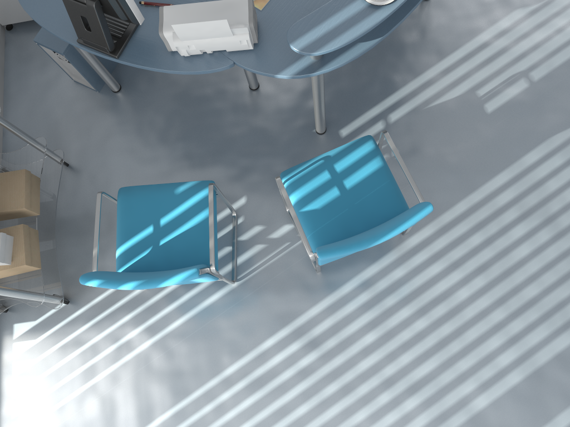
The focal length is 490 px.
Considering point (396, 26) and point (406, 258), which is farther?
point (406, 258)

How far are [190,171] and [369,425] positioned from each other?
1.63m

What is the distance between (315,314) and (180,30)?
1490 mm

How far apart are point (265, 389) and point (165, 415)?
1.72 feet

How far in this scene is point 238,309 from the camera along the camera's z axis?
258 centimetres

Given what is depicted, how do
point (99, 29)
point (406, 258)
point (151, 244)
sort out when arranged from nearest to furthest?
point (99, 29), point (151, 244), point (406, 258)

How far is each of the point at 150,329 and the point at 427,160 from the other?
1.74 m

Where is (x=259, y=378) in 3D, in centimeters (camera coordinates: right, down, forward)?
(-13, 83, 248)

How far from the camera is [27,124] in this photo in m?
2.99

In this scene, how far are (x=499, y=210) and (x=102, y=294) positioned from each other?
2156 mm

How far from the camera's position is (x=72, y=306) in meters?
2.67

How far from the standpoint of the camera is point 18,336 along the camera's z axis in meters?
2.66

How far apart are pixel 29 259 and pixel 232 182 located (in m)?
1.09

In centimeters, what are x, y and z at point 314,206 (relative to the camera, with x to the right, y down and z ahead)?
(14, -3, 226)

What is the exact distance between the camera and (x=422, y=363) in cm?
243

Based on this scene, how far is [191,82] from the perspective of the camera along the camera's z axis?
2.95 m

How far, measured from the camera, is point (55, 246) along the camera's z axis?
264 centimetres

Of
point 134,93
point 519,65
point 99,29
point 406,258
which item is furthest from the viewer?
point 134,93

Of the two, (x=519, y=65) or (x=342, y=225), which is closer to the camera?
(x=342, y=225)

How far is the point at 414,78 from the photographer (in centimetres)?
282

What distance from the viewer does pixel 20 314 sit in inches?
106

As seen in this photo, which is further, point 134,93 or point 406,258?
point 134,93

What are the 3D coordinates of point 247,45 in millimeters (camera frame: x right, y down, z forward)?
(-154, -691, 2026)
